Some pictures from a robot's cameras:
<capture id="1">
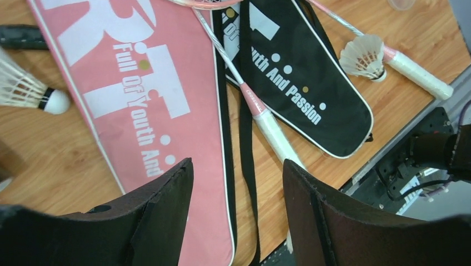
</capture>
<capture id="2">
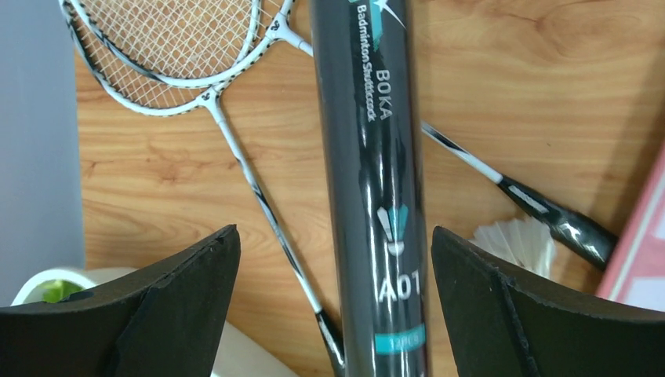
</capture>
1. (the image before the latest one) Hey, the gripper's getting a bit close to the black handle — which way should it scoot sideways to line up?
Left.
